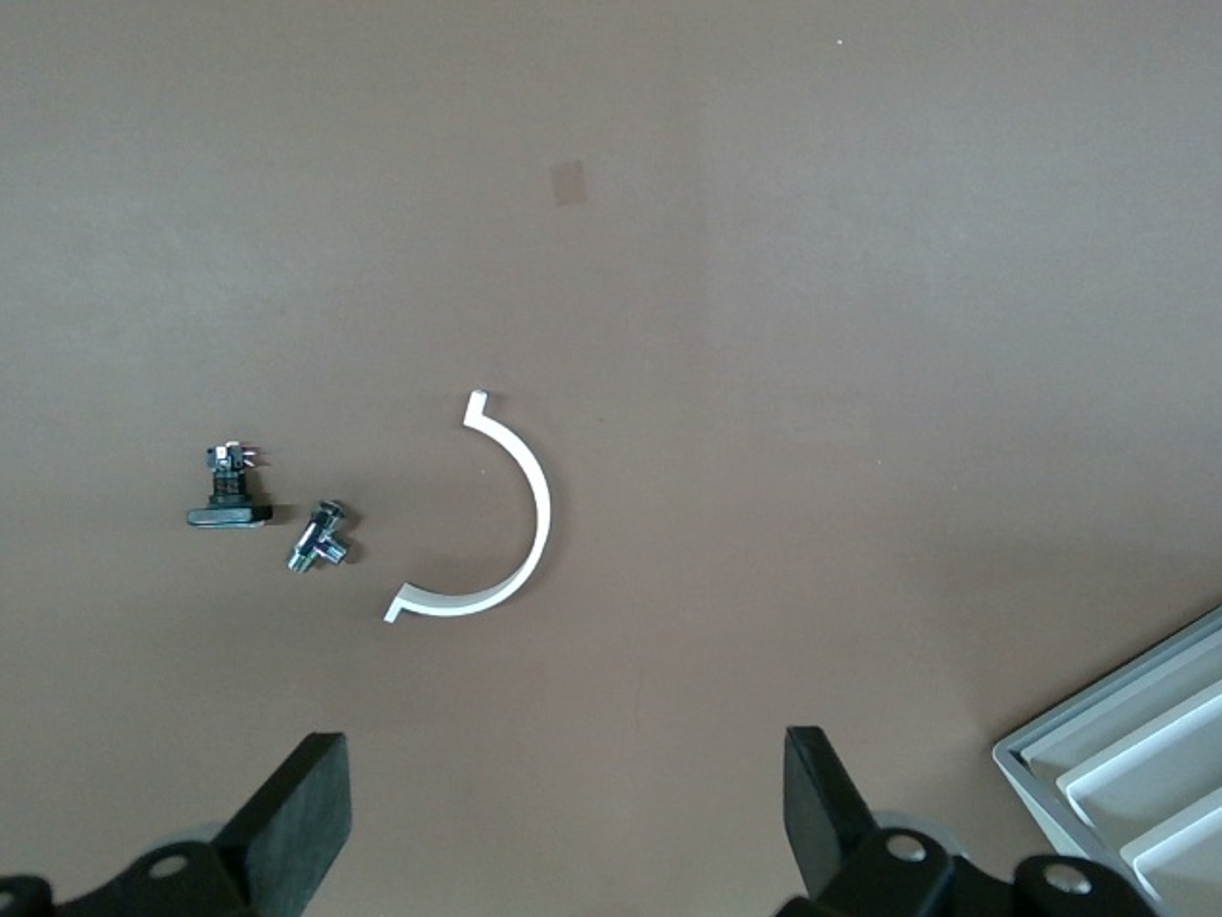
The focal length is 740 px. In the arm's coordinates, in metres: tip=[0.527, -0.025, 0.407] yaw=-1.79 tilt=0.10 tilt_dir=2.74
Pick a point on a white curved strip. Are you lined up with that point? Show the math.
White curved strip: pixel (417, 600)
Where the gripper would land: (612, 449)
Offset right in the image ≈ -0.156 m
Offset up in the image ≈ -0.116 m
Image right, in the arm's axes = (cos(yaw), sin(yaw)) = (cos(-1.79), sin(-1.79)) = (-0.217, -0.976)
Image up, in the arm's axes = (-sin(yaw), cos(yaw)) = (0.976, -0.217)
Move = offset right × image right + offset up × image up = -0.156 × (-0.217, -0.976) + (-0.116) × (0.976, -0.217) = (-0.079, 0.177) m
Target = tip + move = (0.527, -0.025) + (-0.079, 0.177) = (0.448, 0.152) m
Distance to move = √((-0.079)² + 0.177²) = 0.194 m
Lined up (within 0.02 m)? 0.194 ≥ 0.02, so no
